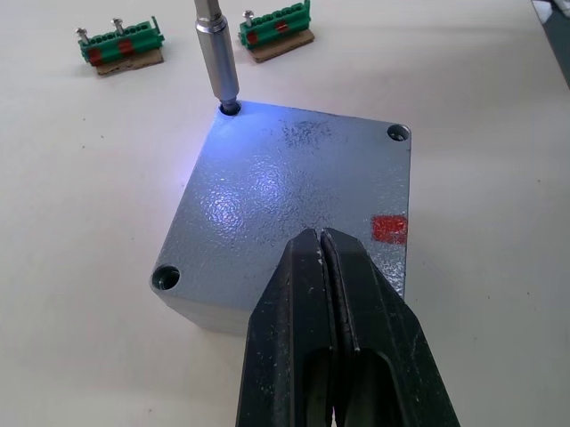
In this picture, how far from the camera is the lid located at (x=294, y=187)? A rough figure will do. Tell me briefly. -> 116 mm or so.
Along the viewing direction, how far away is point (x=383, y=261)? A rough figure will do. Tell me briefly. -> 103 mm.
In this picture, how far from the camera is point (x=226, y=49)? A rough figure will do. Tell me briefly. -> That's 116 mm.
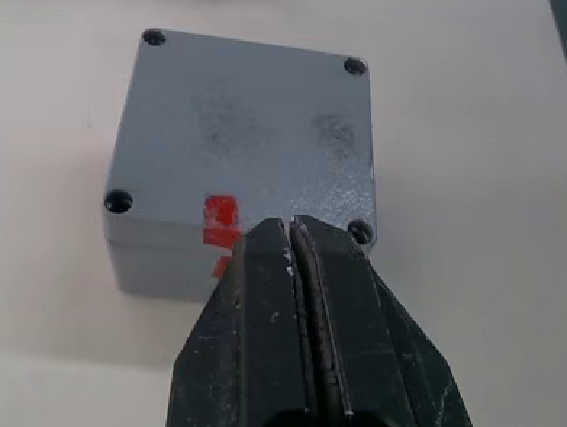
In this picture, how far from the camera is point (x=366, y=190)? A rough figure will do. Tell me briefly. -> 167 mm or so.
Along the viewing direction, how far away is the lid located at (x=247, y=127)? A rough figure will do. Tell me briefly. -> 169 mm.
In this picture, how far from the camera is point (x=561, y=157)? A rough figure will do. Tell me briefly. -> That's 273 mm.
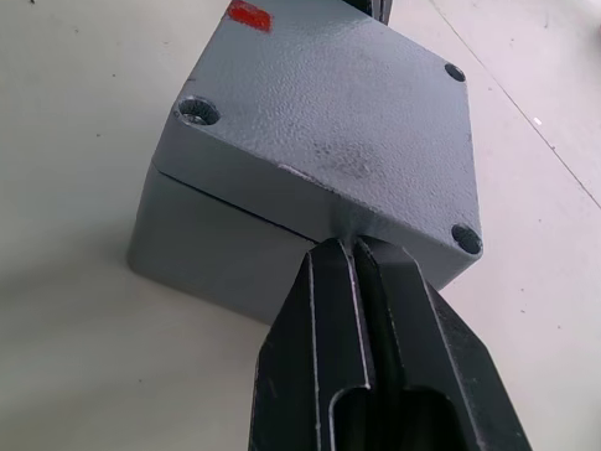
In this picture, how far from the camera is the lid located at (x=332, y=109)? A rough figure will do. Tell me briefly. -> 109 mm or so.
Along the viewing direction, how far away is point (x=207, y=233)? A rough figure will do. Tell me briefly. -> 108 mm.
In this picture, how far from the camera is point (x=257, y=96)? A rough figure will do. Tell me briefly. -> That's 100 mm.
